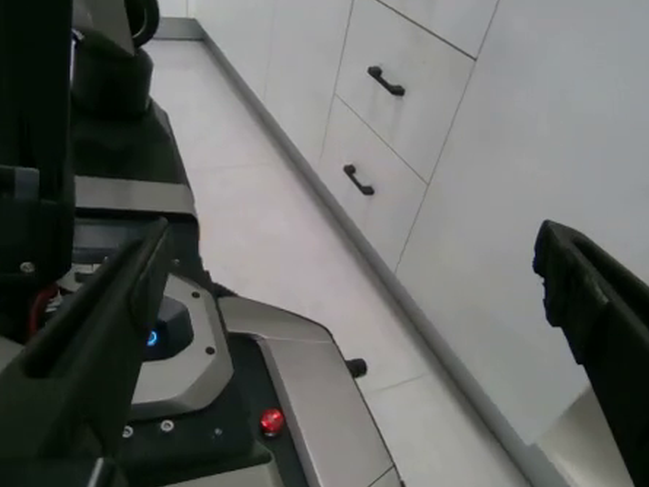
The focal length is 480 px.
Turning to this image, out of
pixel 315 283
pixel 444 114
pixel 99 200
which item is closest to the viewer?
pixel 99 200

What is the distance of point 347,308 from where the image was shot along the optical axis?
99.3 centimetres

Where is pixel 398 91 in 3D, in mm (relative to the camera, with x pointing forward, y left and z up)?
(868, -133, 277)

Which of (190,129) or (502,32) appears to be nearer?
(502,32)

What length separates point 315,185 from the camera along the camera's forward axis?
129.6cm

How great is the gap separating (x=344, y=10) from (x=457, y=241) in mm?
544

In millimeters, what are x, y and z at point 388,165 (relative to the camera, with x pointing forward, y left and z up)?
(956, -126, 156)

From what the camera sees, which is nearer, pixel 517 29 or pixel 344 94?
pixel 517 29

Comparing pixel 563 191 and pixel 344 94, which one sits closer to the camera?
pixel 563 191

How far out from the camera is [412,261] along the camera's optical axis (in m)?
0.95

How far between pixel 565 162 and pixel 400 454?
0.51 meters

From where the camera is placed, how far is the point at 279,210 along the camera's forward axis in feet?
4.00

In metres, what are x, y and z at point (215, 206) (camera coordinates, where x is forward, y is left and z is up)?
(1.204, 0.280, 0.093)

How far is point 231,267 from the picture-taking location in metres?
1.05

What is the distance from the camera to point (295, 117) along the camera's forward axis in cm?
132.2

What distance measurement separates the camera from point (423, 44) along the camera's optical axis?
806mm

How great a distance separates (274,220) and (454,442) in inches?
25.65

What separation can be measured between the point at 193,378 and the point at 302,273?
71.0 centimetres

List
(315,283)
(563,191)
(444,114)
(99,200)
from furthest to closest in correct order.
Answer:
1. (315,283)
2. (444,114)
3. (563,191)
4. (99,200)

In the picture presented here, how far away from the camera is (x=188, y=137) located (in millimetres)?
1451

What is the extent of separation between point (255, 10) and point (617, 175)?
121.7cm

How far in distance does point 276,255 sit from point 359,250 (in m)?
0.20

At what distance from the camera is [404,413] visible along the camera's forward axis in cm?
82.1
